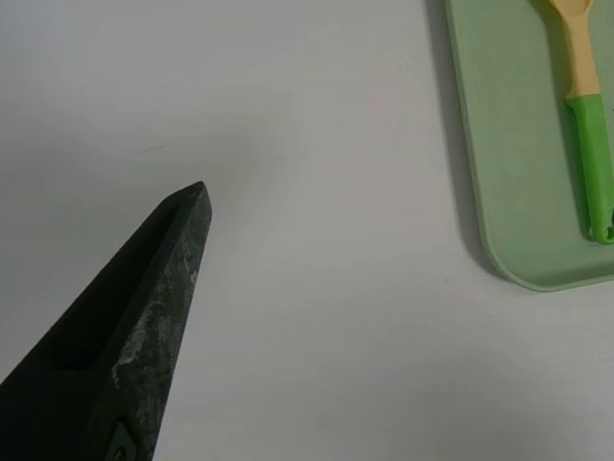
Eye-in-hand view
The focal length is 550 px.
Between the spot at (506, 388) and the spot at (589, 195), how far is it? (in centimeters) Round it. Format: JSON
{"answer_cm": 11}
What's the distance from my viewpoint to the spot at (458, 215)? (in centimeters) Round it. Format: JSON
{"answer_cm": 26}
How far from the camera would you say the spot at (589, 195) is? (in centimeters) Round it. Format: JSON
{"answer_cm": 26}
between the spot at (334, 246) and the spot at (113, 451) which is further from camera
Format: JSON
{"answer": "spot at (334, 246)"}
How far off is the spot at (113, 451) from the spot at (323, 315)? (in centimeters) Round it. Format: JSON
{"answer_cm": 19}
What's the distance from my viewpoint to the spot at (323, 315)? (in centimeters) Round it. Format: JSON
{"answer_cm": 26}
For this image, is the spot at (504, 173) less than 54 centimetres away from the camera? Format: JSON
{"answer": true}
